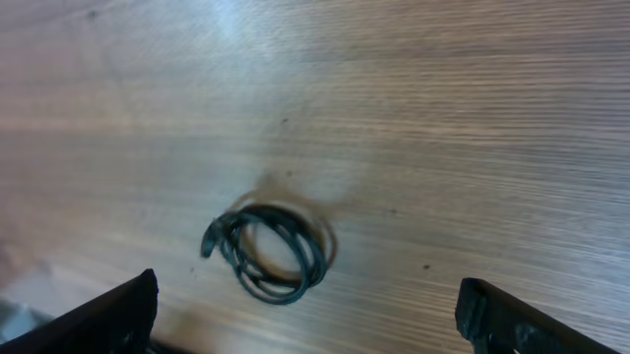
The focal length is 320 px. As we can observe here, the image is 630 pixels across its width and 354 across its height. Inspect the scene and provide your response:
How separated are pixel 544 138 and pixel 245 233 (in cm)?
24.7

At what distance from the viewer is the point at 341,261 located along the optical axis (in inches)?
10.98

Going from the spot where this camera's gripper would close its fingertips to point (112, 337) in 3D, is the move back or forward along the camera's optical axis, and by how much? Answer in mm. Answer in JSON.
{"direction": "back", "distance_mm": 19}

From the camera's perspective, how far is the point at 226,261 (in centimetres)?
32.0

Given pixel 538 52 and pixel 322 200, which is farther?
pixel 322 200

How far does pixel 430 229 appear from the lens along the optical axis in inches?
9.14

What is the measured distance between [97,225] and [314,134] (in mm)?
338

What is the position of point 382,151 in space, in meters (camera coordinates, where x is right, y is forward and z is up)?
(0.048, 0.219, 0.017)

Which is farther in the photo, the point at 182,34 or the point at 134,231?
the point at 134,231

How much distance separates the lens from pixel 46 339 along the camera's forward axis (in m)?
0.058

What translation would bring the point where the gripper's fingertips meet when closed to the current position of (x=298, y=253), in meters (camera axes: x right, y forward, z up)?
(-0.011, 0.181, -0.032)

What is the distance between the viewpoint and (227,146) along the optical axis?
266 mm

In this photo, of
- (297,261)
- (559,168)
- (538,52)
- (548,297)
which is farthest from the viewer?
(297,261)

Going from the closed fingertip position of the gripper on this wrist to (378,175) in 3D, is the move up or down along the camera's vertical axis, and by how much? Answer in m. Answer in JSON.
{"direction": "up", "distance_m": 0.035}

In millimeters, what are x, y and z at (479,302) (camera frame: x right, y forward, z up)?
(46, 87, -35)

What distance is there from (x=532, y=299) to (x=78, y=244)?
53.9 cm

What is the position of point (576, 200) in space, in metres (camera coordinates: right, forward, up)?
(0.157, 0.188, -0.014)

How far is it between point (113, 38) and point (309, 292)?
28.4 cm

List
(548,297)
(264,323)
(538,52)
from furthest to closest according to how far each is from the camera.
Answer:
(264,323) → (548,297) → (538,52)

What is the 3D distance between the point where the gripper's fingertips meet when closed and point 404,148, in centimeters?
14.3

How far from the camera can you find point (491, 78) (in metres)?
0.176

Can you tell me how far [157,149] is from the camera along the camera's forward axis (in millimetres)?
300

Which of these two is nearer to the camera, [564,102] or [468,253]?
[564,102]

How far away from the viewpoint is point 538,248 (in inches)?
8.23

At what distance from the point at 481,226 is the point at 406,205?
0.052 m

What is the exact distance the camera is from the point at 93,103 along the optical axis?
0.304m

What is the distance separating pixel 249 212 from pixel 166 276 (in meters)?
0.194
